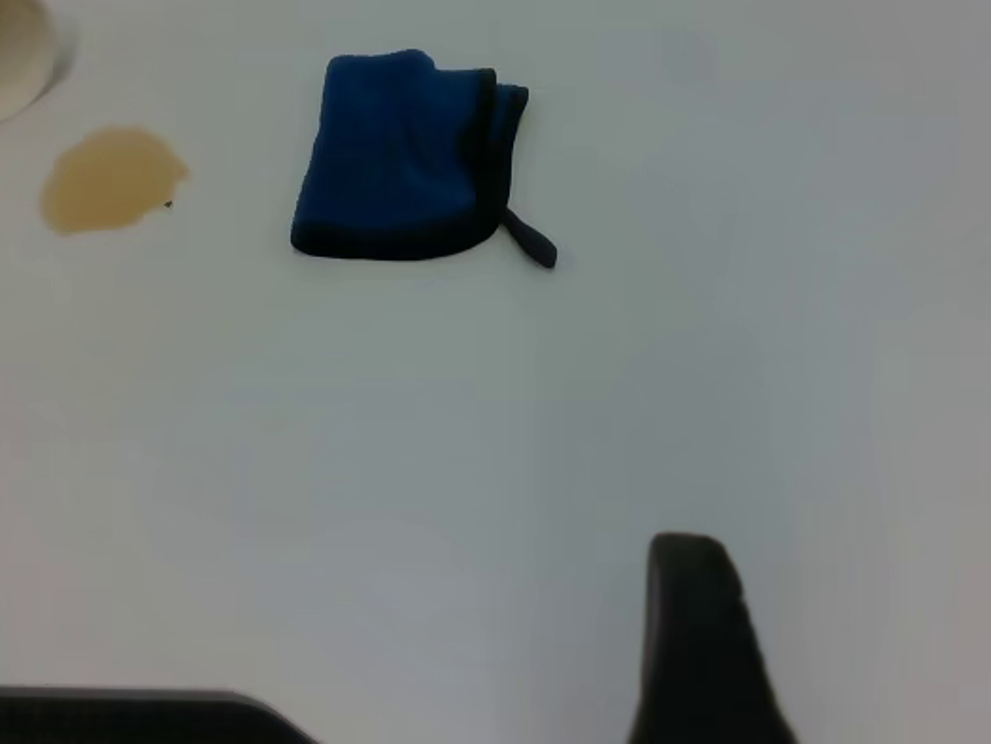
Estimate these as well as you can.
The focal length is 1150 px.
How wide is the stain @ column 121, row 172, for grasping purposes in metres? Round it. Answer in JSON.
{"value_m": 0.07}

Can you tell how far the stain @ column 121, row 172 is from the camera in metres? Round it. Answer in JSON.
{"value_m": 0.60}

Tell me the distance from the viewpoint to the blue rag. (in metres) Round it. Answer in JSON.
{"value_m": 0.58}

